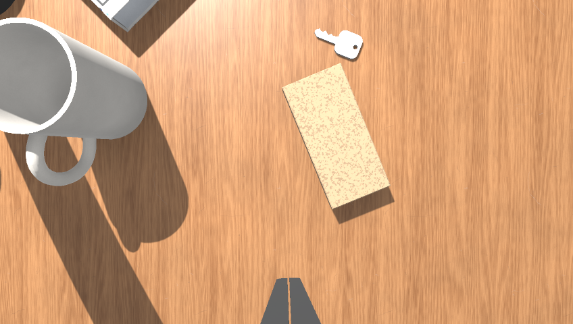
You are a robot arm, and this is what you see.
Need to know: does aligning with the key at (x=342, y=42) require a leftward move of the jaws? no
In which lateral direction, left or right, does the mug at (x=46, y=88) sit relative to the gripper? left
How far do I shift left or right to line up with the box at (x=336, y=136) in centimetres? 4.4 to the right
Looking at the wrist feed, should the fingers be moved up or down to point at the box at (x=336, y=136)? up
